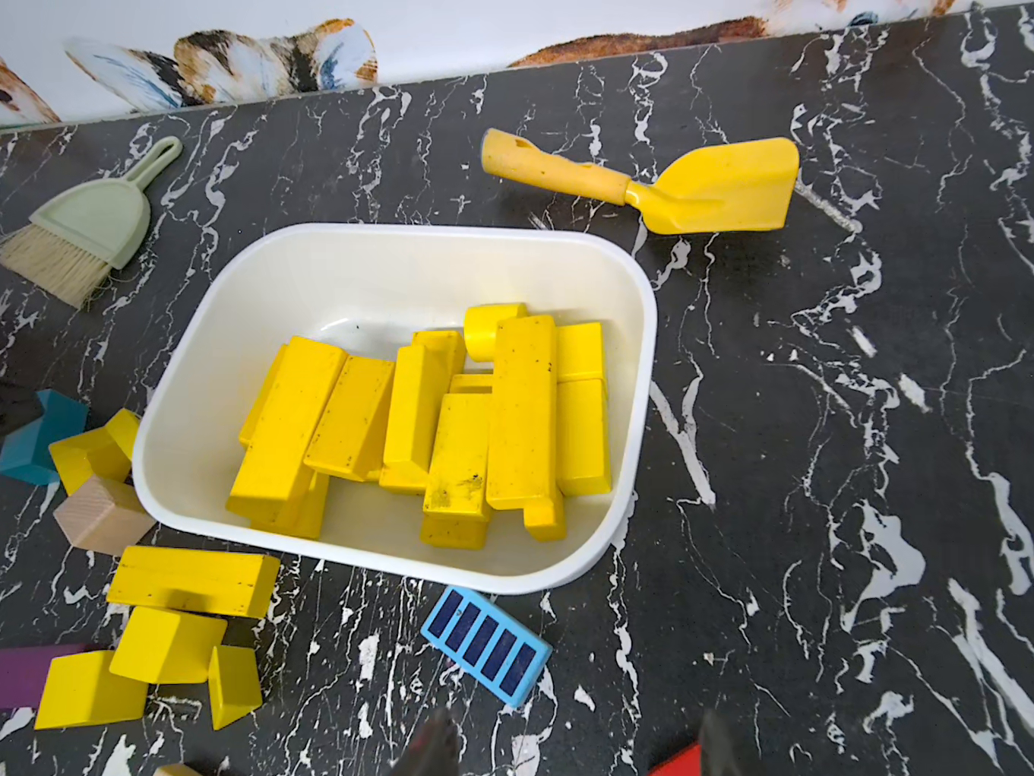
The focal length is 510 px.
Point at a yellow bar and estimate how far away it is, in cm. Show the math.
Pixel: (346, 448)
Opposite edges: (340, 478), (359, 357)
Span in pixels = √((359 − 340)² + (478 − 357)²) = 122 px
Physical span ≈ 6.1 cm
Distance = focal length × physical span ÷ span in pixels = 510 × 6.1 ÷ 122 = 25.5 cm
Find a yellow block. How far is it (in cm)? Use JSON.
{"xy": [87, 695], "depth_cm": 24.4}
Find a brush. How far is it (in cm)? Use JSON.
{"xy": [82, 236], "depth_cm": 40.6}
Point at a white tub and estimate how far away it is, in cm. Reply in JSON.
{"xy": [351, 286], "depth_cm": 31.1}
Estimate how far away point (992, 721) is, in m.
0.208
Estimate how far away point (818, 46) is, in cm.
36.2
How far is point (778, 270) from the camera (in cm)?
30.2
